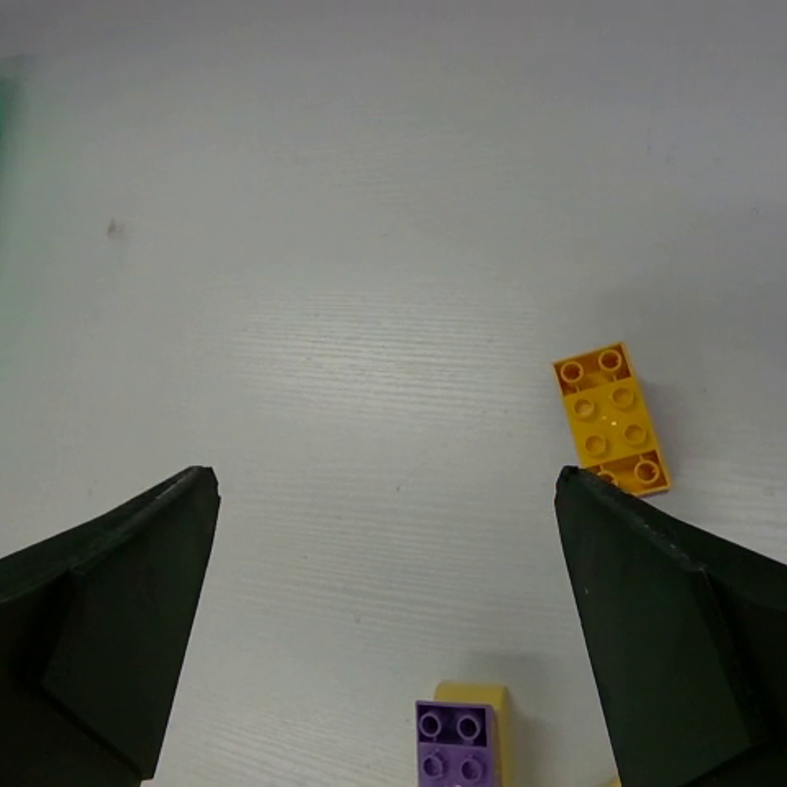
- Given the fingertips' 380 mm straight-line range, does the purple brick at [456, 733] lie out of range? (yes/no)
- No.
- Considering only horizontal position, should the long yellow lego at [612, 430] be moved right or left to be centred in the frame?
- Left.
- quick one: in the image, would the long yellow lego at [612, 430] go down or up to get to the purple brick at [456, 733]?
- Down.
